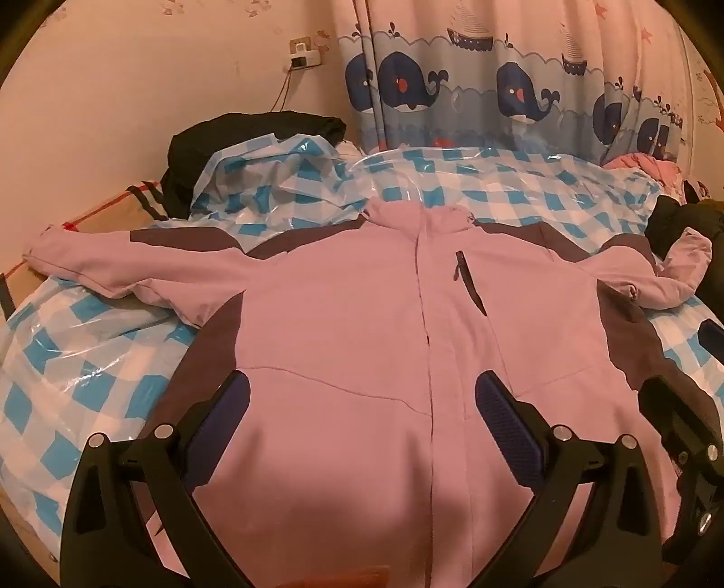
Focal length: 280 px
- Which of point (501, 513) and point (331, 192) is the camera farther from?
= point (331, 192)
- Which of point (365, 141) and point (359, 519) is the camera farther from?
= point (365, 141)
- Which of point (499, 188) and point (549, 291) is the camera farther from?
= point (499, 188)
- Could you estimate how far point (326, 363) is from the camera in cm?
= 24.6
